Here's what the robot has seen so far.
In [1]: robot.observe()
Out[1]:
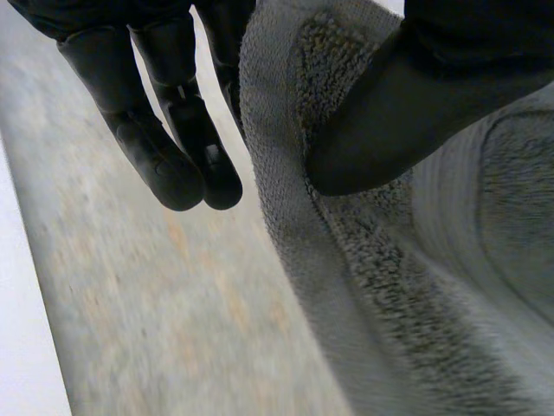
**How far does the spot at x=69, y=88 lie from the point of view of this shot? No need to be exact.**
55 cm

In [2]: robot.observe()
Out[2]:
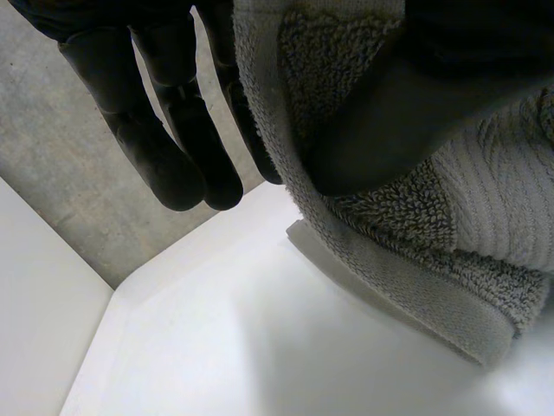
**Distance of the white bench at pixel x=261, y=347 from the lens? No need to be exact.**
24 cm

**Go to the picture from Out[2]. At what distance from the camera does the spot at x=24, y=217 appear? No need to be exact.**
50 cm

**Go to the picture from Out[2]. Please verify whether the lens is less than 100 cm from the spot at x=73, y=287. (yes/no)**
yes

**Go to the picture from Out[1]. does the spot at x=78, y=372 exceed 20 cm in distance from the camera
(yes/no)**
yes

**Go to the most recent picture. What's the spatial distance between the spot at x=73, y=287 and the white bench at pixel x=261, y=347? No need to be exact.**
39 cm

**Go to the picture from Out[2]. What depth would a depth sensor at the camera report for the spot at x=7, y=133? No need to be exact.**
49 cm

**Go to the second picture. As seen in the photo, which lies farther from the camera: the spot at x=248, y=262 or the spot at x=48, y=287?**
the spot at x=48, y=287

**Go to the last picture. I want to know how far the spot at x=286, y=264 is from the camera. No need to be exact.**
31 cm

